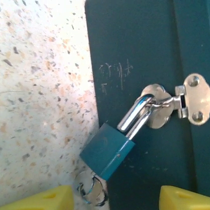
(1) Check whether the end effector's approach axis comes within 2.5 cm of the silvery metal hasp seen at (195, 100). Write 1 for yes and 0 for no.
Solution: 0
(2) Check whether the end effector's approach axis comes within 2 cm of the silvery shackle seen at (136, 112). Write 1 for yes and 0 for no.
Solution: 0
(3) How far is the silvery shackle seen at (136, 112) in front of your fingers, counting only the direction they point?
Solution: About 2.5 cm
